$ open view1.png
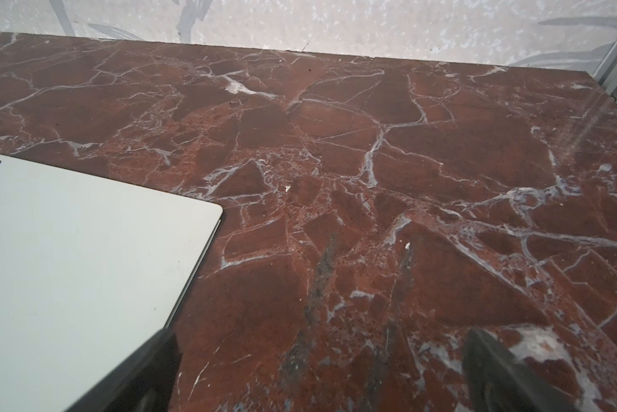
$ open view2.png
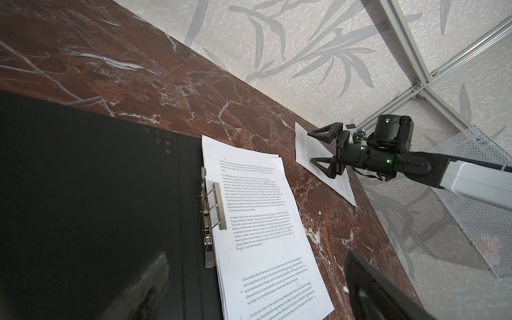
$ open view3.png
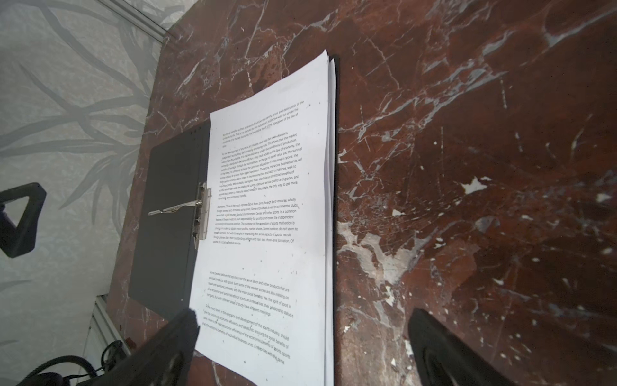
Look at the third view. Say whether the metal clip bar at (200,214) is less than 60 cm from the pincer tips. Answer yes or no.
yes
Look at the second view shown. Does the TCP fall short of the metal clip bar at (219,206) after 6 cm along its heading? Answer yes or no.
yes
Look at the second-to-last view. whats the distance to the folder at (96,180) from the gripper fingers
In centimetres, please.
21.6 cm
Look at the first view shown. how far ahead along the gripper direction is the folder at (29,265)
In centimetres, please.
8.9 cm
